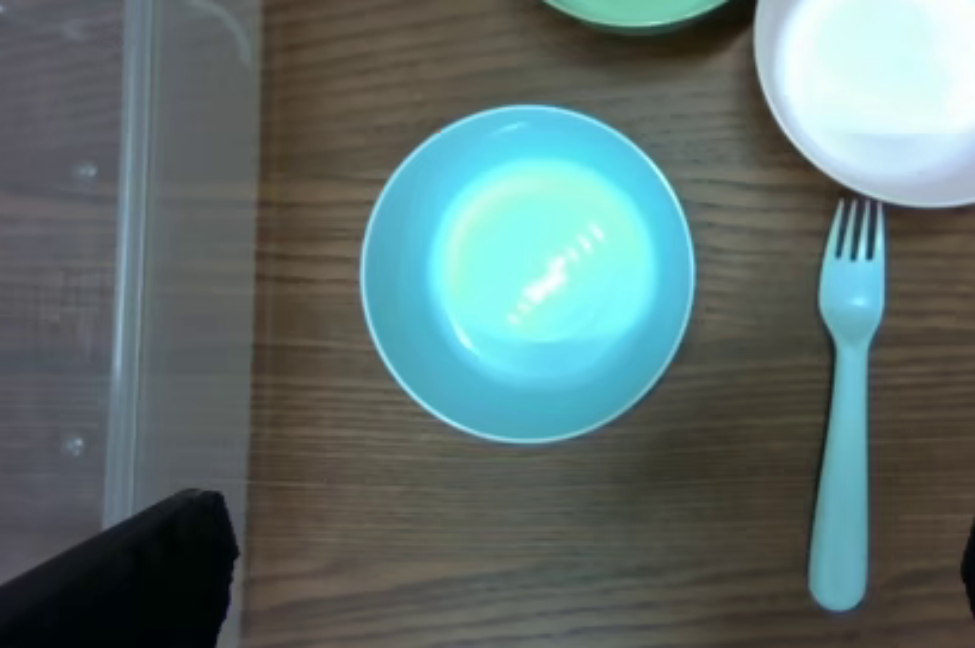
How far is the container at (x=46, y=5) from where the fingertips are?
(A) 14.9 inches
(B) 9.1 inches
A

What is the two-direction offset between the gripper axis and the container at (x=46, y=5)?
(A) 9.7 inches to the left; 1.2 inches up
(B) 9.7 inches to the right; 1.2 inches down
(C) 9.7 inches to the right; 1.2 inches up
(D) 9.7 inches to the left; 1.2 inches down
A

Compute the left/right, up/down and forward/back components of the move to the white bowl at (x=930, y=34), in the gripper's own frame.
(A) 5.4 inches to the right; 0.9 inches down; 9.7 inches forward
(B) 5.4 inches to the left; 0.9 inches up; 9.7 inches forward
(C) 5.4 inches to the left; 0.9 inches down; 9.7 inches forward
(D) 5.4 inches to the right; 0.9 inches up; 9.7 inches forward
D

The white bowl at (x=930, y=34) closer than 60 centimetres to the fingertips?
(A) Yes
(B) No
A

